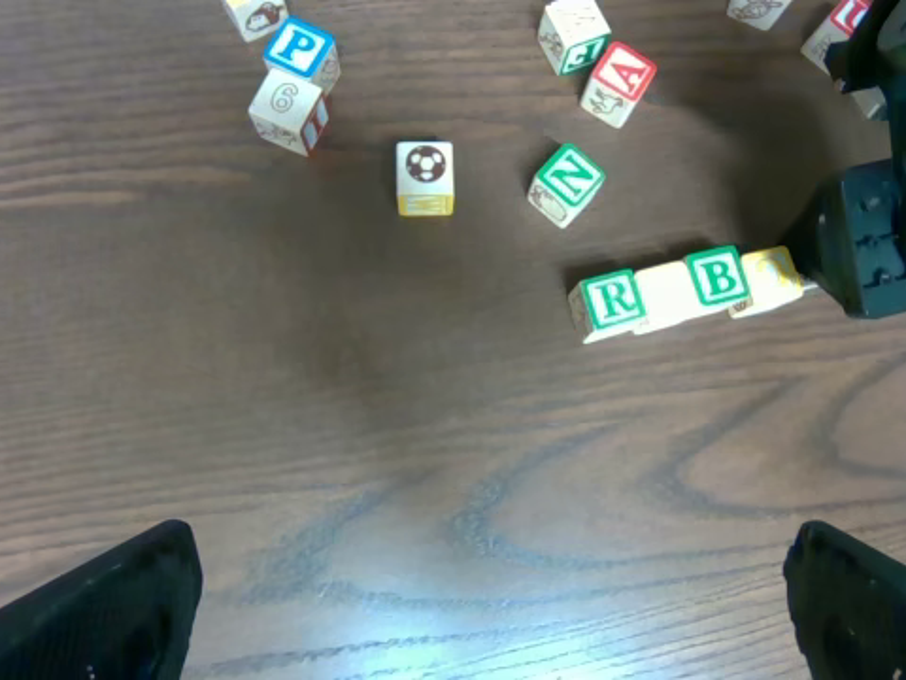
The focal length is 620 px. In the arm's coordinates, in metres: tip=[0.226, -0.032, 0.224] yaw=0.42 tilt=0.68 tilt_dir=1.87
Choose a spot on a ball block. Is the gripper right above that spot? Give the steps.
Ball block: pixel (287, 112)
Where the gripper would land: (440, 502)
Offset right in the image ≈ -0.088 m
Offset up in the image ≈ 0.199 m
Image right, in the arm's axes = (cos(yaw), sin(yaw)) = (cos(0.42), sin(0.42)) = (0.913, 0.408)
Image up, in the arm's axes = (-sin(yaw), cos(yaw)) = (-0.408, 0.913)
Move = offset right · image right + offset up · image up = -0.088 · (0.913, 0.408) + 0.199 · (-0.408, 0.913) = (-0.162, 0.146) m
New position = tip + move = (0.226, -0.032) + (-0.162, 0.146) = (0.064, 0.114) m
Length of the move = √((-0.162)² + 0.146²) = 0.218 m
Lined up (within 0.02 m)? 0.218 ≥ 0.02, so no
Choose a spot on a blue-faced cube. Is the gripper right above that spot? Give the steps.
Blue-faced cube: pixel (301, 53)
Where the gripper would land: (440, 502)
Offset right in the image ≈ -0.084 m
Offset up in the image ≈ 0.234 m
Image right, in the arm's axes = (cos(yaw), sin(yaw)) = (cos(0.42), sin(0.42)) = (0.913, 0.408)
Image up, in the arm's axes = (-sin(yaw), cos(yaw)) = (-0.408, 0.913)
Move = offset right · image right + offset up · image up = -0.084 · (0.913, 0.408) + 0.234 · (-0.408, 0.913) = (-0.172, 0.179) m
New position = tip + move = (0.226, -0.032) + (-0.172, 0.179) = (0.054, 0.147) m
Length of the move = √((-0.172)² + 0.179²) = 0.248 m
Lined up (within 0.02 m)? 0.248 ≥ 0.02, so no
